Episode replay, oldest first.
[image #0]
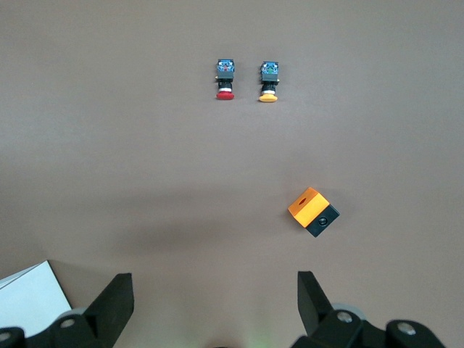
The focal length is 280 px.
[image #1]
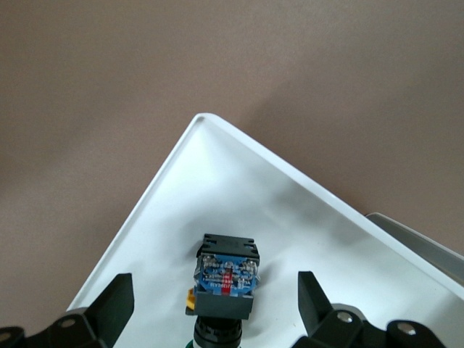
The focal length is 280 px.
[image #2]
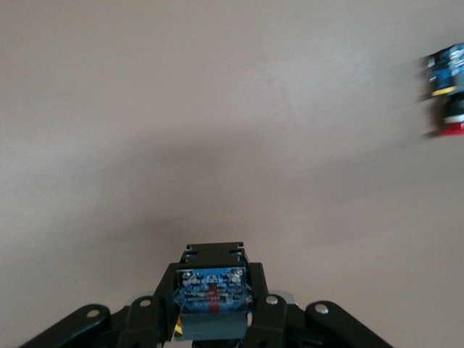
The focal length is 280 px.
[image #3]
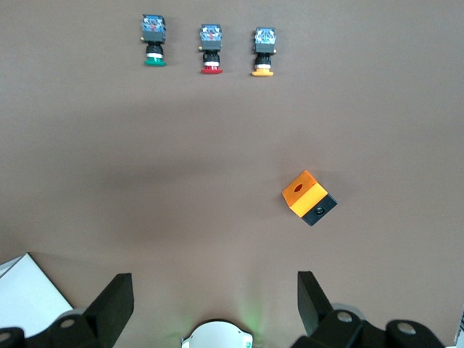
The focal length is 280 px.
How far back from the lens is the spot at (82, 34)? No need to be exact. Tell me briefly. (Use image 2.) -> Its depth is about 26 centimeters.
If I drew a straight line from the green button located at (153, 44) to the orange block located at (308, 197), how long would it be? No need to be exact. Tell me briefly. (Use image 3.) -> roughly 39 centimeters
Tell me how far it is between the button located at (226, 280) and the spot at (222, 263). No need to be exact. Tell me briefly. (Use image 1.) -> The distance is about 1 centimeter.
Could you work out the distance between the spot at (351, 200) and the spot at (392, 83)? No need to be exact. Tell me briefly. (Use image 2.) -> Straight line: 12 centimeters.
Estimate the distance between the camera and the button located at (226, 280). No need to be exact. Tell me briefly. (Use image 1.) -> About 15 centimeters.
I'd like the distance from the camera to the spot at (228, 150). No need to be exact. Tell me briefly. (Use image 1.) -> I'd say 16 centimeters.
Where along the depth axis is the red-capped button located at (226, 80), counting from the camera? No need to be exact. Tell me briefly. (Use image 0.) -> That's 59 centimeters.
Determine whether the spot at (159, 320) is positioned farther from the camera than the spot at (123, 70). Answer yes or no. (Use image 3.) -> Yes
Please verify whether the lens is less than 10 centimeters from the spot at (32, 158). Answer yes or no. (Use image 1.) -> No
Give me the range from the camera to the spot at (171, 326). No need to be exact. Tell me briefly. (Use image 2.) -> Maybe 13 centimeters.
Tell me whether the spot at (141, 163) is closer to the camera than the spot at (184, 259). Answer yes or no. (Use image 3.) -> Yes
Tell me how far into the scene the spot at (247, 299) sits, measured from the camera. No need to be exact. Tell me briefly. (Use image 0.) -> 68 centimeters or so.
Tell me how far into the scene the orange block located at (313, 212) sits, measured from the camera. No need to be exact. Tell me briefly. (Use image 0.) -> Approximately 57 centimeters.
